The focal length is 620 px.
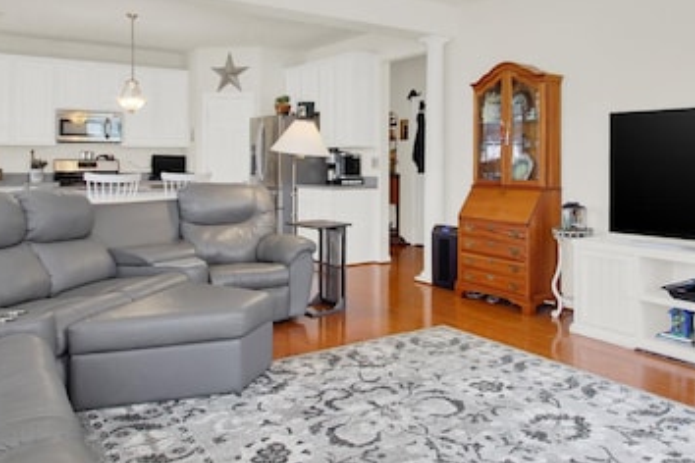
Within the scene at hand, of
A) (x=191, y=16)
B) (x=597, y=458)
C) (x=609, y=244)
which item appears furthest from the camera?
(x=191, y=16)

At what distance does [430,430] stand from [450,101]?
3741 mm

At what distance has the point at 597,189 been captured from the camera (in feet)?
14.6

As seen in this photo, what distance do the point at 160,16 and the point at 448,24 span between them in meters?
3.24

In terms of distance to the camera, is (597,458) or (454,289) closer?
(597,458)

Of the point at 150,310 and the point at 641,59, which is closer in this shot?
the point at 150,310

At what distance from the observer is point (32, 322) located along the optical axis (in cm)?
311

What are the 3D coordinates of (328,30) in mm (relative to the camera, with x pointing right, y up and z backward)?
(-200, 2308, -6979)

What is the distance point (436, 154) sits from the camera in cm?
583

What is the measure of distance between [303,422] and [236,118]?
6.28 m

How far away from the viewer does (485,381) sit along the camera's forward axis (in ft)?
10.9

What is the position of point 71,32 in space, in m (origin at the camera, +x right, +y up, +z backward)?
(-3.33, 2.47, -7.88)

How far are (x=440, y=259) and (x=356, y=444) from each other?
310 cm

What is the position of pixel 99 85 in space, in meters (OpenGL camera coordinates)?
(-3.22, 1.96, -8.51)

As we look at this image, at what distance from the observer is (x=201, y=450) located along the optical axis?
272cm

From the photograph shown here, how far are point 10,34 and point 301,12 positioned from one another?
5083mm

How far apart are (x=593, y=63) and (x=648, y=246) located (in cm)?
149

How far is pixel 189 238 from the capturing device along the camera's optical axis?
4.87 meters

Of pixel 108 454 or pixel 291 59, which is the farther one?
pixel 291 59

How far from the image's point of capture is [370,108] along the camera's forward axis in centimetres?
693

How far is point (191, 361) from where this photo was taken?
3246 mm

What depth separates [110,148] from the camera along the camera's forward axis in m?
9.01

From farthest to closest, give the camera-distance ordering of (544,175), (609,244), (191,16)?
1. (191,16)
2. (544,175)
3. (609,244)
